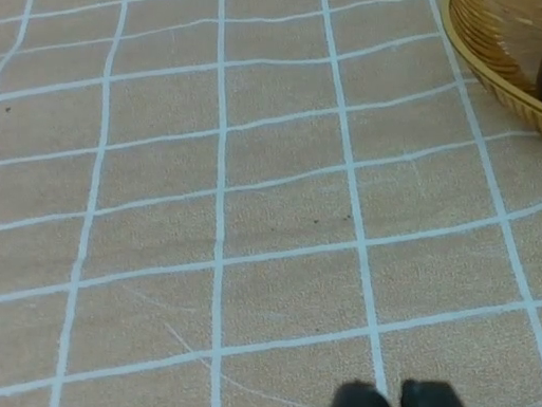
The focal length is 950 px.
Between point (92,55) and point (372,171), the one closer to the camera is point (372,171).
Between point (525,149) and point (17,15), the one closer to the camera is point (525,149).
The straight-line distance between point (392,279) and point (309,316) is 29 mm.
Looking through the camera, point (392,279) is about 293 mm away.
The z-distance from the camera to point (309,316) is 289 mm.
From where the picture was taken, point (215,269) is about 313 mm away.
